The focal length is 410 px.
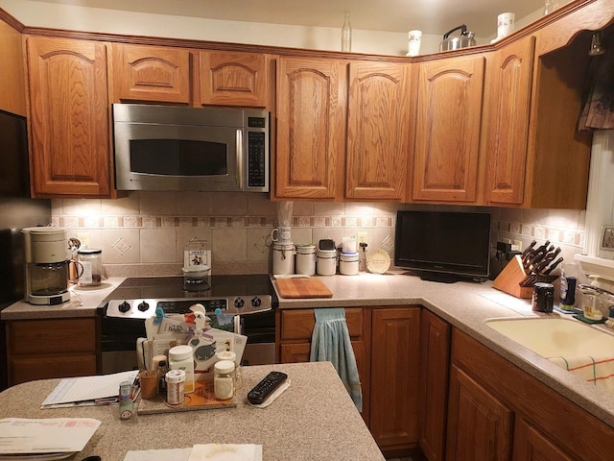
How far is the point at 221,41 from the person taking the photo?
2.37 m

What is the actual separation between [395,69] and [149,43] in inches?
54.2

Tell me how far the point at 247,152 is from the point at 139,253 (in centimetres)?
97

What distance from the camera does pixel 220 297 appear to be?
86.1 inches

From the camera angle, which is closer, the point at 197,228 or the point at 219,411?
the point at 219,411

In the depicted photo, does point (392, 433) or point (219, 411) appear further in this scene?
point (392, 433)

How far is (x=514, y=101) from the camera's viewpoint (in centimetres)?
205

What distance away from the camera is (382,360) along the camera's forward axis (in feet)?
7.30

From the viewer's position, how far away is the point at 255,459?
2.89 ft

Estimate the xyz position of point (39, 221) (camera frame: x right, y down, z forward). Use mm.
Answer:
(-1497, -51, 2318)

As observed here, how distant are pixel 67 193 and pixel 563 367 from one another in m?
2.41

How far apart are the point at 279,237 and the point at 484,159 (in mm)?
1282

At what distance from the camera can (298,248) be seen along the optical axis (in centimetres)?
263

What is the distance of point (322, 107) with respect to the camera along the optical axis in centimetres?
240

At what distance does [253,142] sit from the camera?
7.50 feet

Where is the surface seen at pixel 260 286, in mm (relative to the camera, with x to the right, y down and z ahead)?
(-271, 326, 2406)

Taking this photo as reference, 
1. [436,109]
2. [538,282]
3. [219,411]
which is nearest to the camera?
[219,411]

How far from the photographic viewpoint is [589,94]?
6.18 ft

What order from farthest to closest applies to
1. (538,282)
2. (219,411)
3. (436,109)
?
(436,109), (538,282), (219,411)

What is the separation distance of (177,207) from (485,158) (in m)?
1.85

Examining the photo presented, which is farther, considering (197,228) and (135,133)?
(197,228)

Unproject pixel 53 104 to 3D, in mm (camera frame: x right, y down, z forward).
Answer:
(-1319, -656, 2150)

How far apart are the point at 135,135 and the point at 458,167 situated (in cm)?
178
